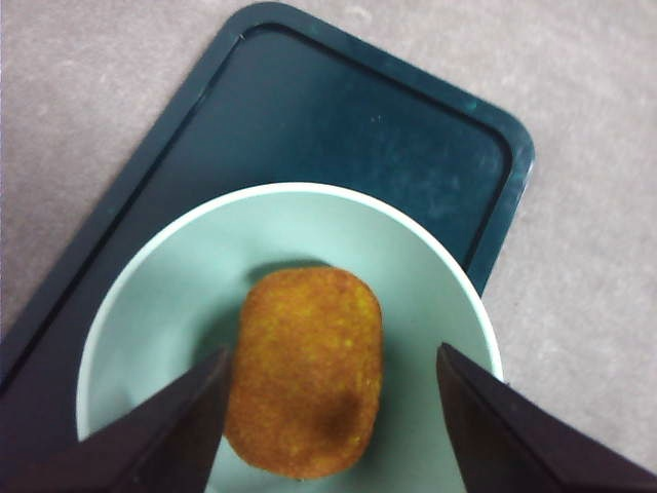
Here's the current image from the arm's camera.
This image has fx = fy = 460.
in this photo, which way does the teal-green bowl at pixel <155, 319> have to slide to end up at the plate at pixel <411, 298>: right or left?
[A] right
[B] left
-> A
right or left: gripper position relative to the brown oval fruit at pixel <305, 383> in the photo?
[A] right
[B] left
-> A
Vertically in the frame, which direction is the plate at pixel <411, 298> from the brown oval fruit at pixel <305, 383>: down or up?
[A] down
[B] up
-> B
